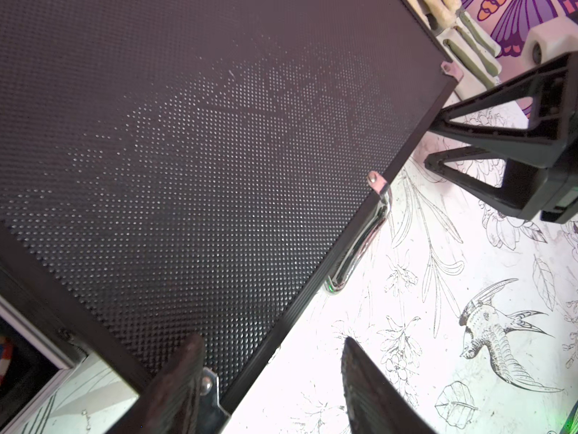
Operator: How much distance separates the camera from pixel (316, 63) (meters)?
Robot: 0.157 meters from the camera.
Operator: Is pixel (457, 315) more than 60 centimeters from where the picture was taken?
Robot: no
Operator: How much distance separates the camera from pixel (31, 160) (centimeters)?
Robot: Estimated at 8.5 centimeters.
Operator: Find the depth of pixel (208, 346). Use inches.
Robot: 3.8 inches, roughly.
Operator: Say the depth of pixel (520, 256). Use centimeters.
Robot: Roughly 30.3 centimeters from the viewpoint.
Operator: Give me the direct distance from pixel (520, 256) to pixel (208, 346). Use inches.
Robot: About 14.4 inches, straight-line.
